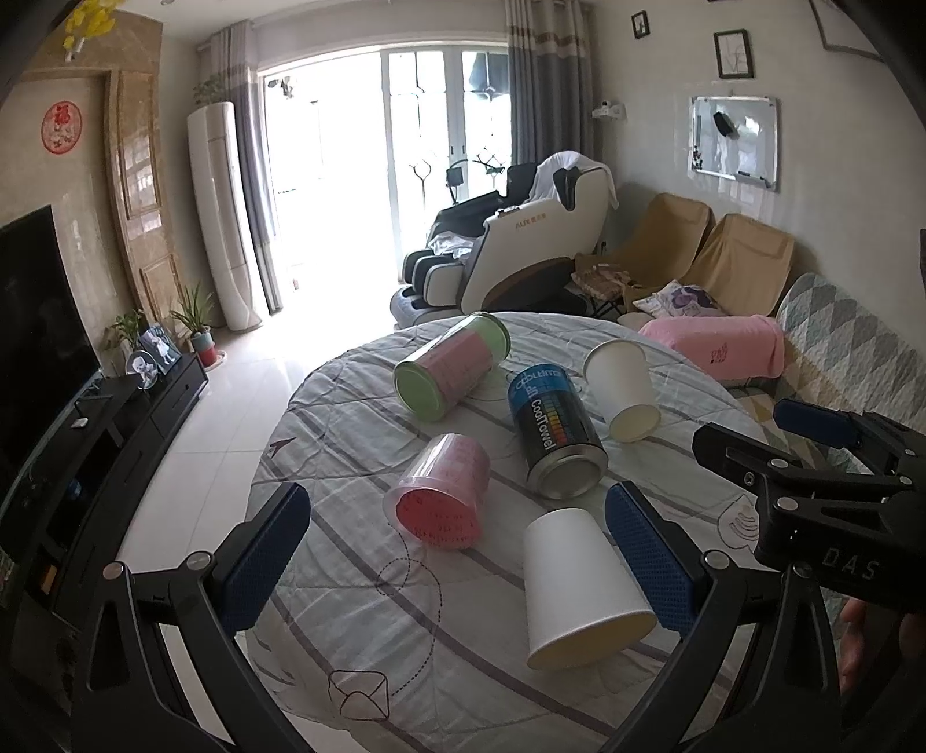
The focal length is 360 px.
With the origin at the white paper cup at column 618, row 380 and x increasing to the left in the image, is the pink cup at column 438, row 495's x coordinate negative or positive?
positive

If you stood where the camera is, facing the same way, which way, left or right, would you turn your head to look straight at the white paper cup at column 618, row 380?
right

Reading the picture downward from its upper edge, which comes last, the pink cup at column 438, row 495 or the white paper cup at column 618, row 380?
the pink cup

